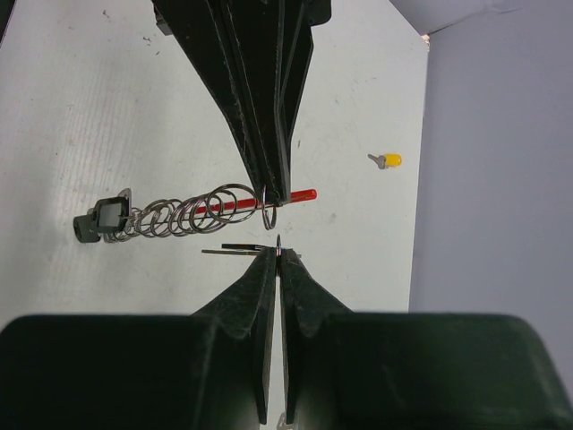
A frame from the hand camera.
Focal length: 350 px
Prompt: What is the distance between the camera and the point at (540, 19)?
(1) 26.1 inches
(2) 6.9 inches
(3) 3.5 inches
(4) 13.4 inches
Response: 1

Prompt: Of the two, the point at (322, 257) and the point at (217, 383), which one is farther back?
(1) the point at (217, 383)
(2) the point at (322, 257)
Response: 2

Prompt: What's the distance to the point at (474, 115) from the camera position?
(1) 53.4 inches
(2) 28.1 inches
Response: 2

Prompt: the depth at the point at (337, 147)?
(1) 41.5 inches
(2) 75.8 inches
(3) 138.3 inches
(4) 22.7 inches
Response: 4

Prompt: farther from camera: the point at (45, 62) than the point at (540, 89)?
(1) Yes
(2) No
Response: 2

